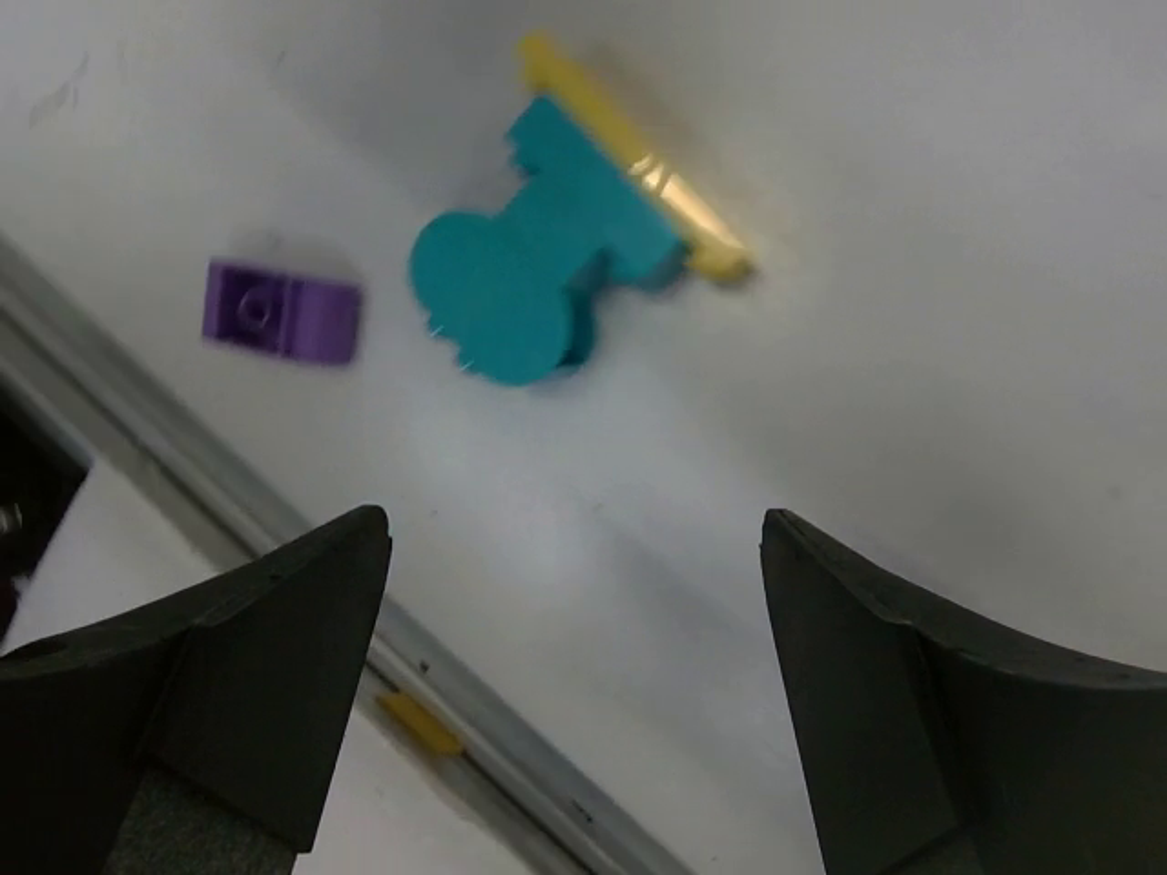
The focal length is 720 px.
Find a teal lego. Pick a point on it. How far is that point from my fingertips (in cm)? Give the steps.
Where the fingertips would meet: pixel (571, 524), depth ≈ 14.9 cm
Teal lego: pixel (507, 283), depth ≈ 22.5 cm
Ahead = object depth - fingertip depth = 22.5 - 14.9 = 7.6 cm
Right of the fingertips ≈ -2.3 cm
Down from the fingertips ≈ -6.6 cm
Straight-line distance = sqrt(ahead^2 + right^2 + down^2) = sqrt(7.6^2 + (-2.3)^2 + (-6.6)^2) = 10.3 cm
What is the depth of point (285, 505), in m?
0.293
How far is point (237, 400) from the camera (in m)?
0.294
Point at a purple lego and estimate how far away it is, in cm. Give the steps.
Position in the image: (265, 310)
Opposite edges: (206, 300), (357, 328)
Span in the image = sqrt((357 - 206)^2 + (328 - 300)^2) = 154 px
Real span ≈ 5.5 cm
Depth = focal length * real span / span in the image = 720 * 5.5 / 154 = 25.7 cm
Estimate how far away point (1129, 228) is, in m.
0.204
